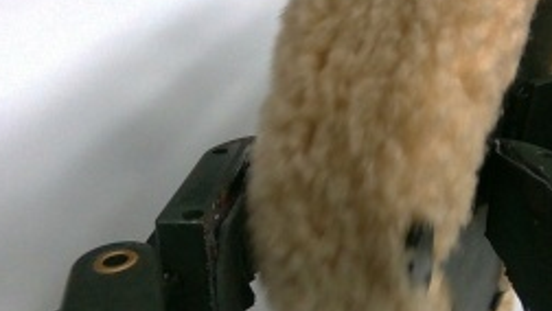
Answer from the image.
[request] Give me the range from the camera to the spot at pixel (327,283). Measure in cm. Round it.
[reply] 8 centimetres from the camera.
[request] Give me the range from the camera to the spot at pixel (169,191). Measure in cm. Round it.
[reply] 24 centimetres from the camera.
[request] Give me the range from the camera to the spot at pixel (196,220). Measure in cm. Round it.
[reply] 7 centimetres from the camera.
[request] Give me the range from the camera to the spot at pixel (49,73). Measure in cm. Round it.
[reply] 27 centimetres from the camera.
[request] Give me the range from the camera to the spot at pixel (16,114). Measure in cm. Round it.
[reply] 25 centimetres from the camera.
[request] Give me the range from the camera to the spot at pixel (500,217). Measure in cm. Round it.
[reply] 9 centimetres from the camera.
